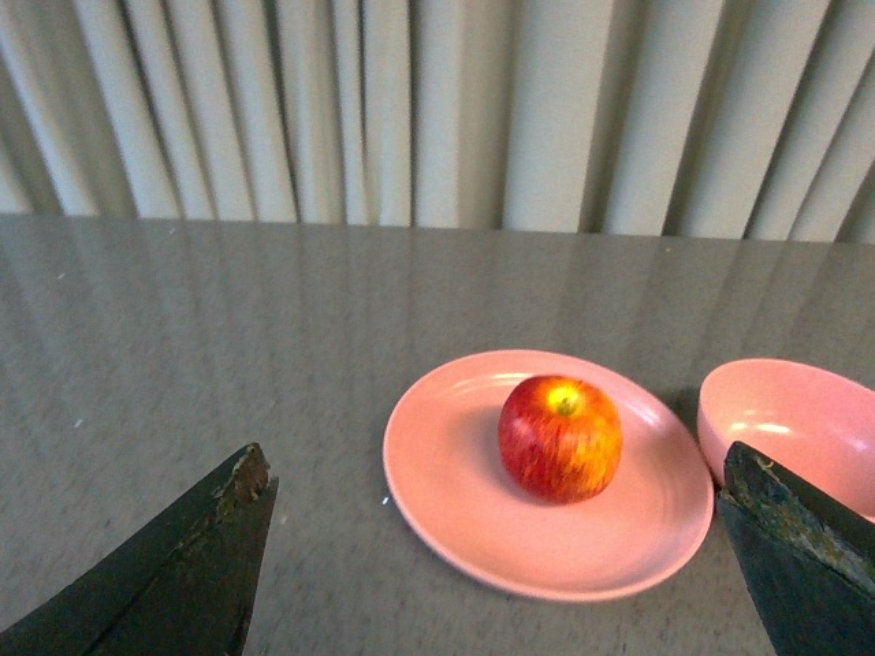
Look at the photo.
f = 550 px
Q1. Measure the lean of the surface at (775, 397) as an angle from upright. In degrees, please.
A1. 27°

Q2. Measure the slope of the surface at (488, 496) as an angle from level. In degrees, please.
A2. 1°

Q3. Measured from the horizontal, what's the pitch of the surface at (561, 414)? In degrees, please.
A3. 6°

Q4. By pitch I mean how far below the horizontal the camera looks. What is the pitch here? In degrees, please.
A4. 33°

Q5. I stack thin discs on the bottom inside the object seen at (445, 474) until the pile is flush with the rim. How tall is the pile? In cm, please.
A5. 2.3 centimetres

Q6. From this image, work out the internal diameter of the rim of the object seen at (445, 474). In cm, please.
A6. 18.5 centimetres

